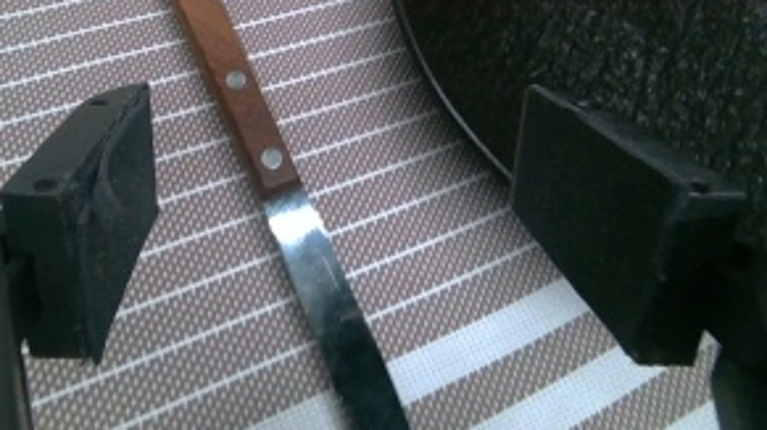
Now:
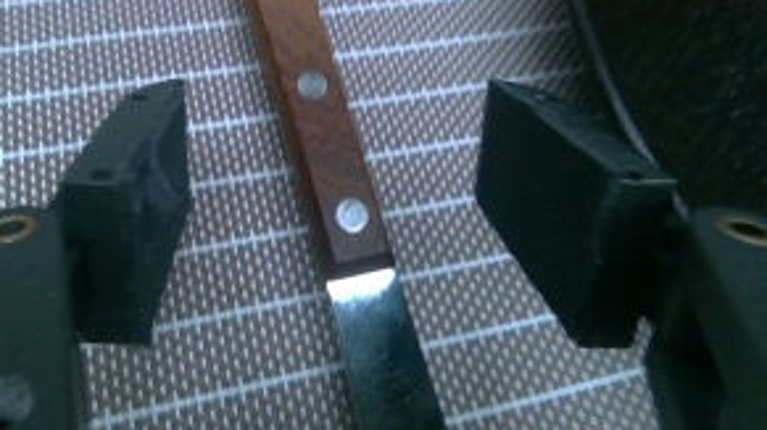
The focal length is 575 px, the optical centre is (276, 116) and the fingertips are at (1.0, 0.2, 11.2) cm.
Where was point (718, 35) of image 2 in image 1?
[497, 12]
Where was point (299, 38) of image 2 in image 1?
[223, 48]
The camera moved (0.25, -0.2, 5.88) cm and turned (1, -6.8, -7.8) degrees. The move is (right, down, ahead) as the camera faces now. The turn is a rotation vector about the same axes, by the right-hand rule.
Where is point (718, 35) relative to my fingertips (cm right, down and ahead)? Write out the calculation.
In image 1: (497, 12)
Lens distortion: small
With the camera's turn undone = (497, 12) rotated by (-1, 6.8, 7.8) degrees = (591, 54)
Parallax in x = 591 - 718 = -127 px
Pixels from centre = 591 - 276 = 315 px
Depth = (focal length × move right - pixels from centre × move ahead) / parallax = (575 × 0.25 - 315 × 5.88) / (-127) = (143.75 - 1852.2) / (-127) = -1708.45 / (-127) = 13.5 cm
Right of the camera = (x - centre x) × depth / focal length = (718 - 276) × 13.5 / 575 = 10.4 cm
Down from the camera = (y - centre y) × depth / focal length = (35 - 116) × 13.5 / 575 = -1.9 cm
Offset = (right, down, depth) - fingertips = (10.4, -1.9, 13.5) - (1.0, 0.2, 11.2) = (9.4, -2.1, 2.3) cm
Would the fingertips close on that exact spot? no
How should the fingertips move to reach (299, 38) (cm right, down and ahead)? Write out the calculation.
In image 1: (223, 48)
Lens distortion: small, but the point shifts too little to triangulate reliably
Depth by eye ≈ 12.2 cm
Right of the camera = (x - centre x) × depth / focal length = (299 - 276) × 12.2 / 575 = 0.5 cm
Down from the camera = (y - centre y) × depth / focal length = (38 - 116) × 12.2 / 575 = -1.7 cm
Offset = (right, down, depth) - fingertips = (0.5, -1.7, 12.2) - (1.0, 0.2, 11.2) = (-0.5, -1.9, 1.0) cm
Would the fingertips close on that exact spot? no
